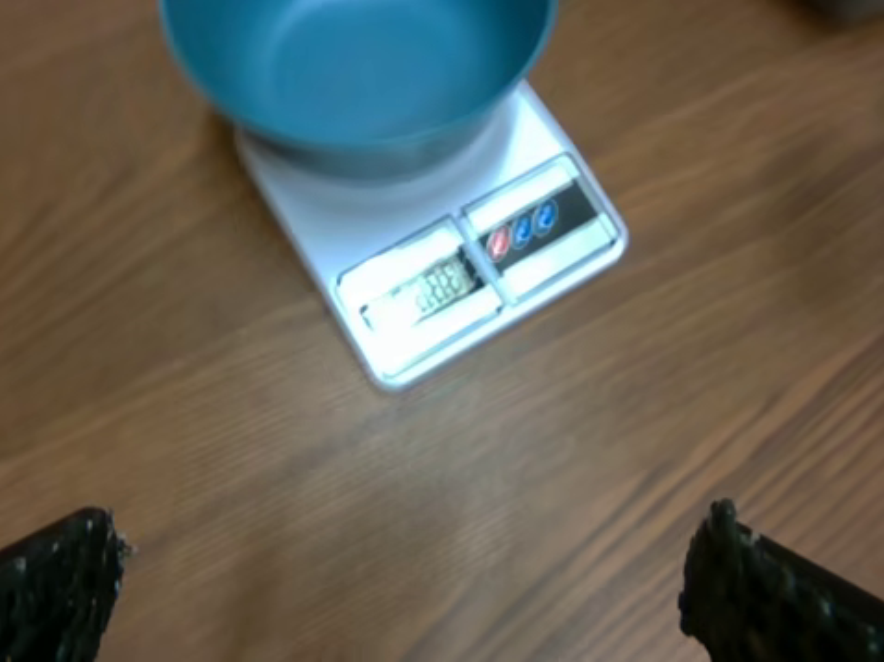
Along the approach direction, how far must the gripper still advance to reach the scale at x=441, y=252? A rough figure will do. The along-axis distance from the fingertips to the scale works out to 0.22m.
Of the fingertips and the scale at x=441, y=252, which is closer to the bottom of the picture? The fingertips are nearer the bottom of the picture than the scale at x=441, y=252.
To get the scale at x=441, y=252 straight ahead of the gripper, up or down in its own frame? For pointing at the scale at x=441, y=252, the required vertical shift in the end effector's frame is down.
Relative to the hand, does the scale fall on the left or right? To line up with the scale, the gripper must shift right.
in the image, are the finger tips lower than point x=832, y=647 No.
